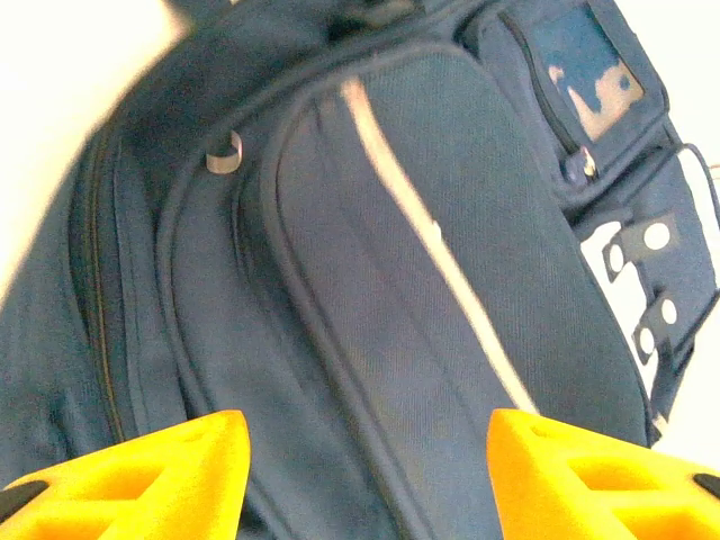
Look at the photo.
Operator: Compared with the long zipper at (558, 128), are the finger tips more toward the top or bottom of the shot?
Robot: Bottom.
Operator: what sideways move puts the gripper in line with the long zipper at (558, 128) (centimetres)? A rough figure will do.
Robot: Right: 12 cm.
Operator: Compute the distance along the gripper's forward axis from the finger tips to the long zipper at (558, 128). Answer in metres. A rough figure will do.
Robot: Approx. 0.21 m.
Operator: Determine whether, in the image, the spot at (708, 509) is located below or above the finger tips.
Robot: Below.
